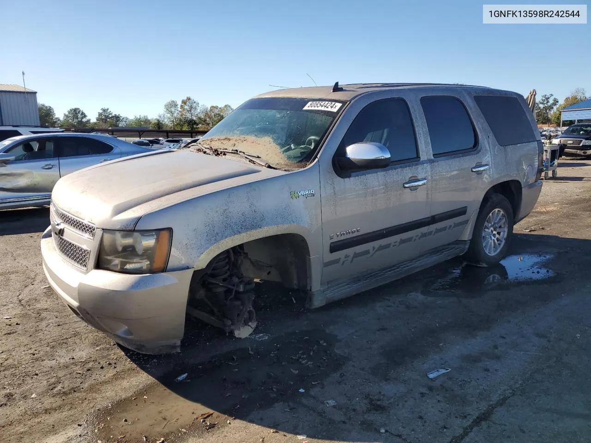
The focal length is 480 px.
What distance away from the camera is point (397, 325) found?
421 centimetres

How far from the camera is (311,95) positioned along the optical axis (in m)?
4.51

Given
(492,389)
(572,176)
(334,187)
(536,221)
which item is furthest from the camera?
(572,176)

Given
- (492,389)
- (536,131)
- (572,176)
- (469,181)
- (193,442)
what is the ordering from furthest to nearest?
(572,176), (536,131), (469,181), (492,389), (193,442)

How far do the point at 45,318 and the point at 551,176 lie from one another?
600 inches

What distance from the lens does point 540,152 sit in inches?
242

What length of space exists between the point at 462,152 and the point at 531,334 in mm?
1902

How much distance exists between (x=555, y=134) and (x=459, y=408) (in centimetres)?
3139

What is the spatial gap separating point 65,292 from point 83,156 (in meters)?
7.12

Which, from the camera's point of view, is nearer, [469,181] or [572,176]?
[469,181]

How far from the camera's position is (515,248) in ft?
21.9

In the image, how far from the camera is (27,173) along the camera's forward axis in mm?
8891

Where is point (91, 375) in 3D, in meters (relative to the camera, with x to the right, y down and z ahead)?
(-1.43, 1.08, 3.38)

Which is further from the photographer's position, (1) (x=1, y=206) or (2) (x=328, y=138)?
(1) (x=1, y=206)

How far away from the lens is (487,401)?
3.07 m

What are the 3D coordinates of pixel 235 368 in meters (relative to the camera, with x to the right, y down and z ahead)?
(-0.43, 1.05, 3.46)

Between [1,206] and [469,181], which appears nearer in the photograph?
[469,181]

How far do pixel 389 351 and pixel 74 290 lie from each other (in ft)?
7.62

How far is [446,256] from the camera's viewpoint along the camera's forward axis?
5.17m

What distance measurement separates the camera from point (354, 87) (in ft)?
15.9

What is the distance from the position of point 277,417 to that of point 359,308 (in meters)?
1.86

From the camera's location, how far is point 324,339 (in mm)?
3912

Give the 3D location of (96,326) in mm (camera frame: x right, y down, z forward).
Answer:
(-1333, 703, 3217)
